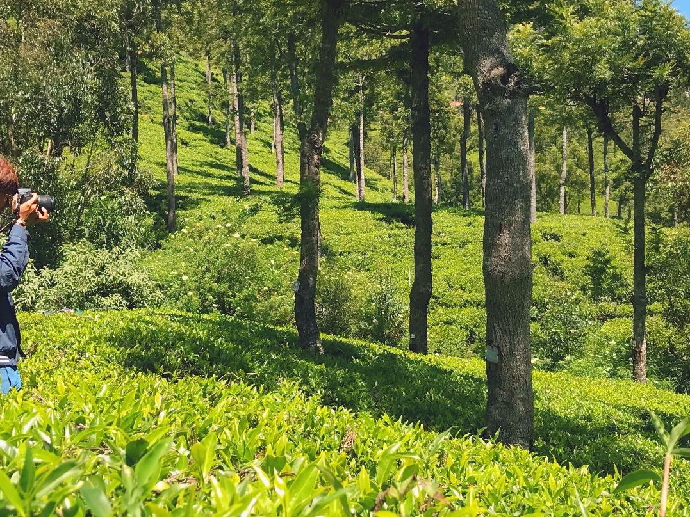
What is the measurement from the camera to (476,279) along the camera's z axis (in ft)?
62.7

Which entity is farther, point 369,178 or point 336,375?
point 369,178

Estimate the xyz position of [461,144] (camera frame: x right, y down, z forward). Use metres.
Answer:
(6.26, -6.20, 32.30)

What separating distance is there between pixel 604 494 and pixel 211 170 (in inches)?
1212

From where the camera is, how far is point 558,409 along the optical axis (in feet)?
28.8

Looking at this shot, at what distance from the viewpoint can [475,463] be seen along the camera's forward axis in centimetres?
334

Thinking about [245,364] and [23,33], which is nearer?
[245,364]

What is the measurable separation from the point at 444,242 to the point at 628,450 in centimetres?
1572

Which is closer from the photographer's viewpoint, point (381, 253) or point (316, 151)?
point (316, 151)

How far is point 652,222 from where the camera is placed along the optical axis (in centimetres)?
2046

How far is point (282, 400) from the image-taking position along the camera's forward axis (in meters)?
4.06

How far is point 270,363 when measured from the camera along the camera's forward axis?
6.51 meters

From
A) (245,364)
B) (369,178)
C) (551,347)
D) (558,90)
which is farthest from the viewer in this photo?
(369,178)

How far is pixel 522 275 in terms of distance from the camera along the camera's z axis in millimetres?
4616

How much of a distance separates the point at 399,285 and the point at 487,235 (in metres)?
14.1

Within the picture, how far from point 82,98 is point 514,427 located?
58.1 feet

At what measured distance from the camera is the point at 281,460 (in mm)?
1749

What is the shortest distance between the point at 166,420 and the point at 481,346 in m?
13.8

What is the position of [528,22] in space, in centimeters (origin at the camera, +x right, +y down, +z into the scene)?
(399, -517, 1295)

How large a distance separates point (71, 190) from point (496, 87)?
15.7 m

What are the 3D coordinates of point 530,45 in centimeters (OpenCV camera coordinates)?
(404, -467, 1295)

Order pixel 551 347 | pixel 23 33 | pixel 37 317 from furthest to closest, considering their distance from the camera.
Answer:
1. pixel 23 33
2. pixel 551 347
3. pixel 37 317

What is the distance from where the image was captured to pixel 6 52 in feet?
60.2
